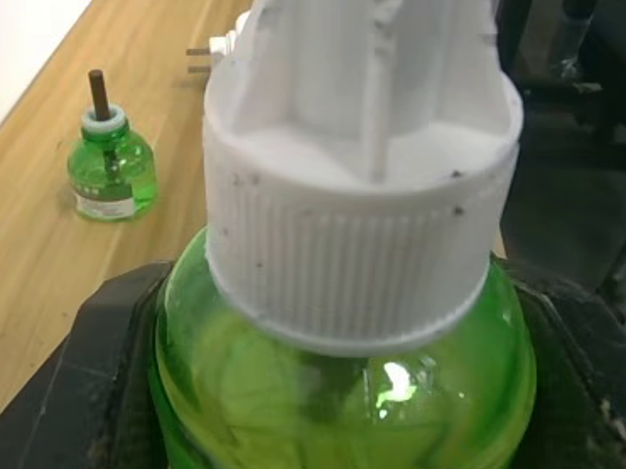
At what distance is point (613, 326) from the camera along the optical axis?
0.236 ft

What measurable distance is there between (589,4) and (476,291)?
3.349 ft

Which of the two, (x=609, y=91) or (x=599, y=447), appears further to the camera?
(x=609, y=91)

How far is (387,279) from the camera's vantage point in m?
0.058

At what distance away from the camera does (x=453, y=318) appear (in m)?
0.064

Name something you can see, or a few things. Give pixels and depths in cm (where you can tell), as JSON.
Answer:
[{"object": "capped green bottle", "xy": [343, 392], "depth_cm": 6.3}, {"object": "ribbed white cap", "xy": [361, 139]}]

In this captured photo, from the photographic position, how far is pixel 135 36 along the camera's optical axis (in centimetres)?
47.5

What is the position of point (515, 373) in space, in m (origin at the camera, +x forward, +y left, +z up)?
(0.070, -0.020, -0.014)

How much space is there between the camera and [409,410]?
6.4cm

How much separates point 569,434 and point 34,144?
1.172 ft

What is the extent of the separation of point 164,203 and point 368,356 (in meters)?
0.285

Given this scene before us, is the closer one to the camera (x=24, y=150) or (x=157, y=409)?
(x=157, y=409)

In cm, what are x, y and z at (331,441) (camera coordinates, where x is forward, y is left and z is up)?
(6.4, -0.2, -1.9)

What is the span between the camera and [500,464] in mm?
70

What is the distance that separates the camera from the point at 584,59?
985 mm

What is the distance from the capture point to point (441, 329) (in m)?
0.063

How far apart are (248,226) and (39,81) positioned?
1.332ft

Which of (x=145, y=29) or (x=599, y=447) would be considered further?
(x=145, y=29)
